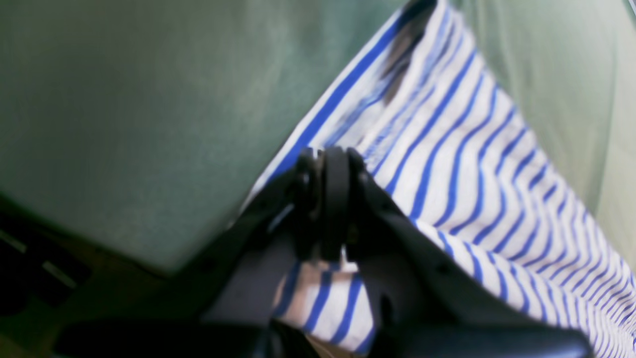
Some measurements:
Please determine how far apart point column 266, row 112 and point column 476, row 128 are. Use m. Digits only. 0.139
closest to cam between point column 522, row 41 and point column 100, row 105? point column 100, row 105
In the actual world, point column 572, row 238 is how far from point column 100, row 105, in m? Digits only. 0.319
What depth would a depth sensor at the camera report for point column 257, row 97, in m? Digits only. 0.124
